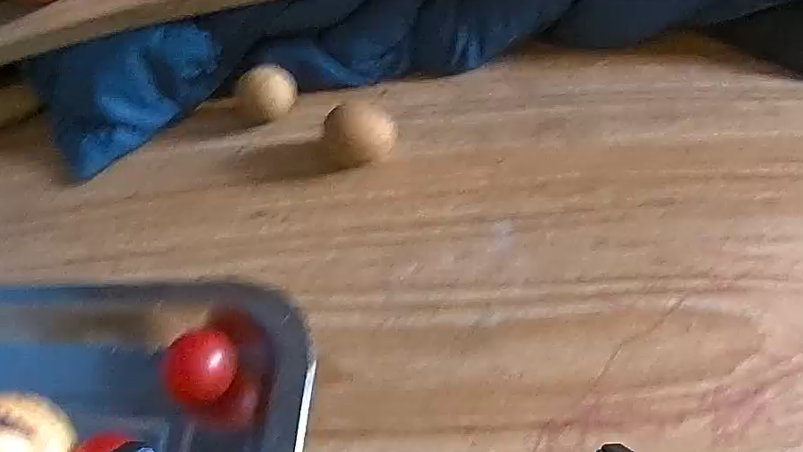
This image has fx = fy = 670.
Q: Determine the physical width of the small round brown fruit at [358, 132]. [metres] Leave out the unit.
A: 0.030
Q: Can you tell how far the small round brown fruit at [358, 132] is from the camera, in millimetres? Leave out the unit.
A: 265
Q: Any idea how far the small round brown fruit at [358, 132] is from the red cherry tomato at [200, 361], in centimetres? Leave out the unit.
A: 11.3
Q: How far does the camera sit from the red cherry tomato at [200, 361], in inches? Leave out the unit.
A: 8.4
